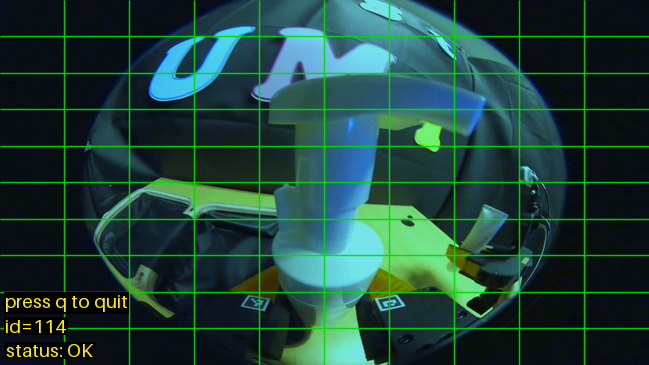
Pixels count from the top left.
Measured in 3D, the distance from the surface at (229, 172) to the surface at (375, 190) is 51.0 cm.
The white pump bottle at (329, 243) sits 6.3 cm from the camera.
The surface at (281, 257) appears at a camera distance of 6.7 cm.
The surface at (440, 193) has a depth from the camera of 67.5 cm.
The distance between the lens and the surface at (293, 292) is 6.7 cm.
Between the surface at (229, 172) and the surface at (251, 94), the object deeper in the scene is the surface at (229, 172).
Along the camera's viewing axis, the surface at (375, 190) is 59.0 cm out.
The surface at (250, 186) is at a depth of 49.6 cm.
